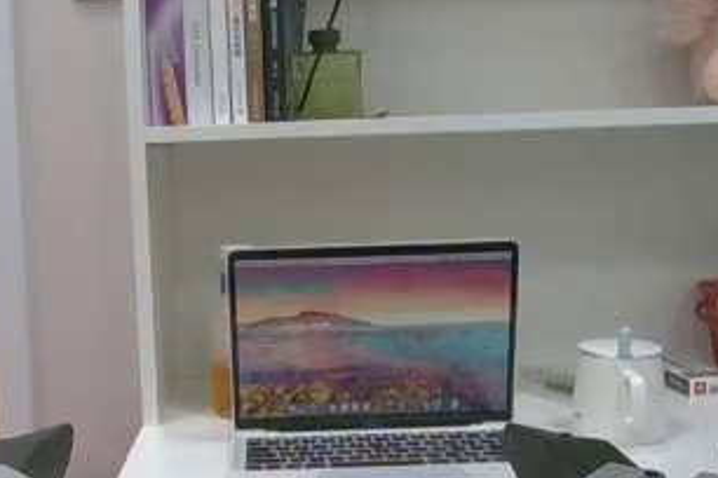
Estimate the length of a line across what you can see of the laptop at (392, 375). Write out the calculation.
Physical span ~ 29.8 cm
Edge pixels: (232, 381), (513, 372)
Apparent span = sqrt((513 - 232)**2 + (381 - 372)**2) = 281 px
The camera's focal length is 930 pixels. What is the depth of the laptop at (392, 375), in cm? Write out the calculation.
Distance = focal length * physical span / apparent span = 930 * 29.8 / 281 = 98.6 cm
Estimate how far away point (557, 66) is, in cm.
125.8
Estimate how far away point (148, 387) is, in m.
1.07
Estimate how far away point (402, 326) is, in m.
0.96
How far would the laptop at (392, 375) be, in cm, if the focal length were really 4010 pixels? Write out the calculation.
Distance = focal length * physical span / apparent span = 4010 * 29.8 / 281 = 425.3 cm
